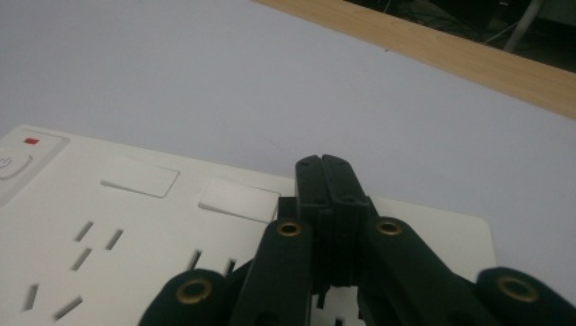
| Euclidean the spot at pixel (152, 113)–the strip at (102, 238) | 3.9 inches |
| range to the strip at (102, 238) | 4.1 inches |
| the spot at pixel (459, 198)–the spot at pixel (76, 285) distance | 6.3 inches |
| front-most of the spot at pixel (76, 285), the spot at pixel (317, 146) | The spot at pixel (76, 285) |
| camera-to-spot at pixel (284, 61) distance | 8.5 inches |
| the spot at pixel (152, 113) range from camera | 7.2 inches |
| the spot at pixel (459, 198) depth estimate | 5.6 inches |
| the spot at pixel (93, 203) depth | 4.4 inches |
